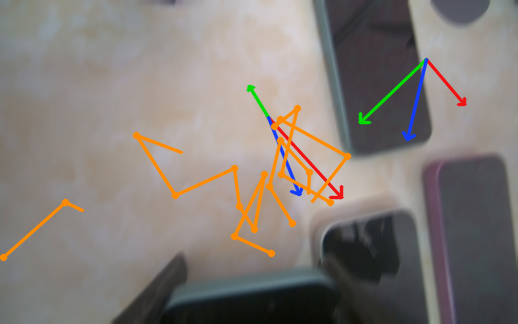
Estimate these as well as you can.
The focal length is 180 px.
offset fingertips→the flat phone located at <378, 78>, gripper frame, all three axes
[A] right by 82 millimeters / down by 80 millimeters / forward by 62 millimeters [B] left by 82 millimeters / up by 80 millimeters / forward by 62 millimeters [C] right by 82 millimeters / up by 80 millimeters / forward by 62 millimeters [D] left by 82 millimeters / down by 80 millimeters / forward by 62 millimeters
C
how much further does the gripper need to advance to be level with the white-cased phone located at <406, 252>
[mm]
14 millimeters
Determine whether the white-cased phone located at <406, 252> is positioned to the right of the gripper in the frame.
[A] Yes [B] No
A
